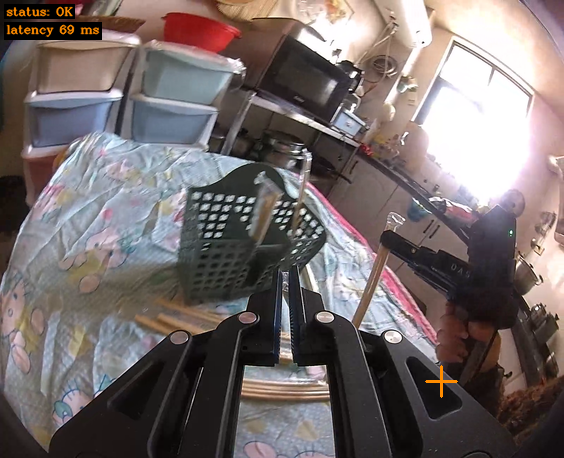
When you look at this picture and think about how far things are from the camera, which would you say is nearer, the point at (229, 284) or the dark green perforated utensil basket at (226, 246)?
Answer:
the dark green perforated utensil basket at (226, 246)
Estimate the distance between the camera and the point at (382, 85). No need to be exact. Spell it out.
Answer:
one hundred fifty centimetres
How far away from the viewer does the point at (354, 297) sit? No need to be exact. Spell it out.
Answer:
thirty-eight centimetres
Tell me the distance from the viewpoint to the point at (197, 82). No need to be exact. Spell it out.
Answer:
fifty-two centimetres
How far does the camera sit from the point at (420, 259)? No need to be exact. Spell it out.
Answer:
seventeen centimetres
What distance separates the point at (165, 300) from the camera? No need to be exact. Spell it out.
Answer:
twenty-two centimetres
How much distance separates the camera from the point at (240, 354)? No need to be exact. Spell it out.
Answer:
six centimetres
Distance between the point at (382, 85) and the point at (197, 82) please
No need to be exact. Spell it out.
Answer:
one hundred seventy-three centimetres
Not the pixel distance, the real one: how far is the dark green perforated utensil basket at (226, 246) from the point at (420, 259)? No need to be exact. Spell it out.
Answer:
nineteen centimetres
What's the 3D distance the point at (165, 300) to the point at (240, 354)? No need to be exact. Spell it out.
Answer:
twenty centimetres
